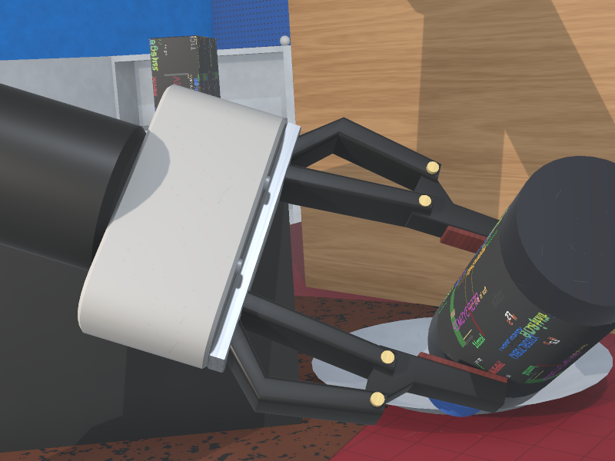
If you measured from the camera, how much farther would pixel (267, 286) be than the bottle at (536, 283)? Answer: Approximately 0.462 m.
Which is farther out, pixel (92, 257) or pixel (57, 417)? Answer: Pixel (57, 417).
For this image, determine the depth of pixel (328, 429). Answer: Approximately 0.740 m.
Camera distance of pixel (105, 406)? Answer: Approximately 0.736 m.
